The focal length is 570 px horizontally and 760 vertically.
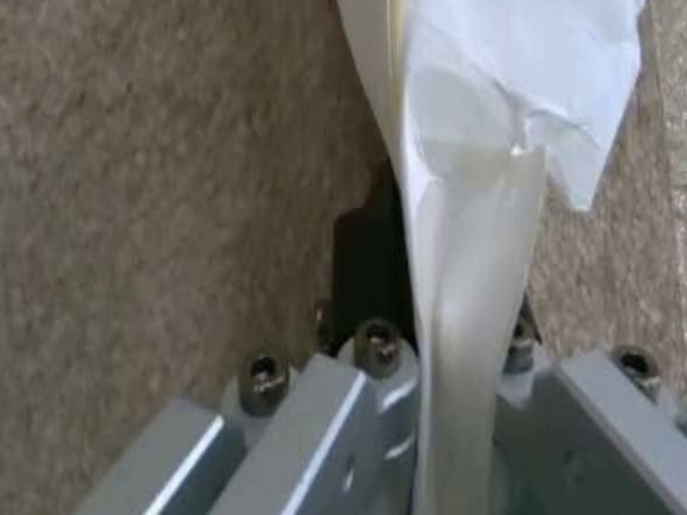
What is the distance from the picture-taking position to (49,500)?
0.105 metres

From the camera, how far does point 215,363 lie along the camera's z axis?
118 mm

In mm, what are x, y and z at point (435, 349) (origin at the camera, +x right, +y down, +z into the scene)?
(16, 12, 99)

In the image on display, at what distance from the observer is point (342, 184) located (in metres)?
0.130

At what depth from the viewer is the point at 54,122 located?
0.108 metres

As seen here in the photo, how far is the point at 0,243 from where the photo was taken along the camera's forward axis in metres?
0.104

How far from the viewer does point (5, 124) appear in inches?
4.16

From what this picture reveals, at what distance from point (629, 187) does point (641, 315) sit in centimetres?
2.5

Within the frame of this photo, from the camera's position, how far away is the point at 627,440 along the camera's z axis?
7.1 cm

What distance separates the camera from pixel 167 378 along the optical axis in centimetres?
11.4

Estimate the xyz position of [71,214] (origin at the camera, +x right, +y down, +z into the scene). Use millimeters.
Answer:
(-52, -6, 108)

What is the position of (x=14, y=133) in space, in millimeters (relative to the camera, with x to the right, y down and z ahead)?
(-62, -18, 106)

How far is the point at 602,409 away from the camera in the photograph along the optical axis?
7.5cm
